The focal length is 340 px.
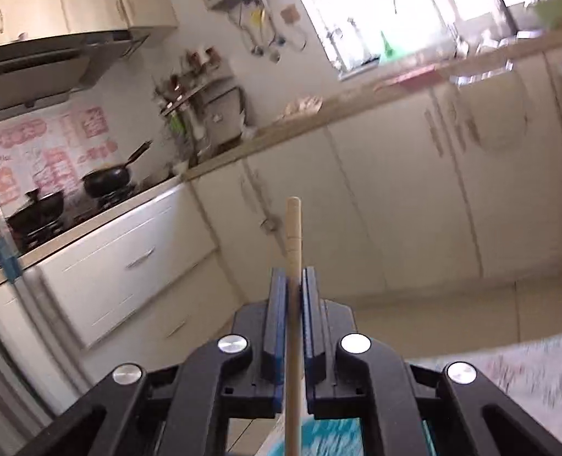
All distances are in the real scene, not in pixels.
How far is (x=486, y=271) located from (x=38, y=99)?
7.251 feet

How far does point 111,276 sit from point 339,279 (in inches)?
34.28

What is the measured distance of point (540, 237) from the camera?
33.51 inches

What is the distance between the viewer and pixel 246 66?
166.4 centimetres

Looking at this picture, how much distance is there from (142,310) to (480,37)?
1810mm

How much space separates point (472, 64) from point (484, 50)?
6.5 cm

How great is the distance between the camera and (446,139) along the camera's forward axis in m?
0.889

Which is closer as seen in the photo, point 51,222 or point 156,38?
point 51,222

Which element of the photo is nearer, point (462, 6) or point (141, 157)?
point (462, 6)

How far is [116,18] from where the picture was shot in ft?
4.546

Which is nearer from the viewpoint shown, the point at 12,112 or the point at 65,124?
the point at 12,112

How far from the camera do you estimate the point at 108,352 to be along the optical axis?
3.478ft

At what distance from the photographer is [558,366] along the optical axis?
0.275 metres

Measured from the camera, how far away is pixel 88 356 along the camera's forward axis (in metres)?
0.992

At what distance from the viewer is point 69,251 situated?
3.237ft

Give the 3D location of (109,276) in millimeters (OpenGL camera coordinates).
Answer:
(-616, -183, -1099)

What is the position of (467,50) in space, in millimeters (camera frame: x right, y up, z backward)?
(709, 659, -1010)

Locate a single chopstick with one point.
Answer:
(293, 235)
